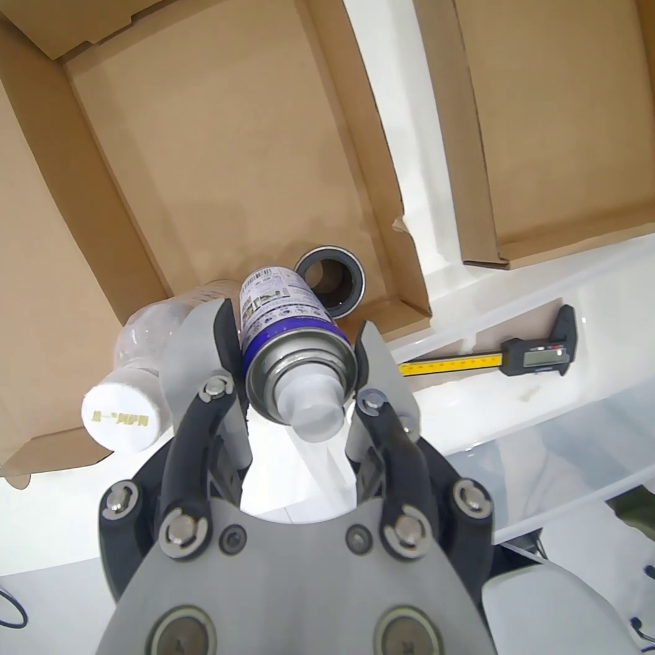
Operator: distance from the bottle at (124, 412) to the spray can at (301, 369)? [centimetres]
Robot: Roughly 6.6 centimetres in a straight line.
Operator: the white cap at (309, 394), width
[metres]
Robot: Somewhere near 0.023 metres.
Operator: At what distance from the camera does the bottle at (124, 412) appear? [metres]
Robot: Approximately 0.106 metres.
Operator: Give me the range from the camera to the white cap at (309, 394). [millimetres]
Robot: 99 millimetres, roughly.
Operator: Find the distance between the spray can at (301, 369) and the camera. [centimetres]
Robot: It's 10.6 centimetres away.
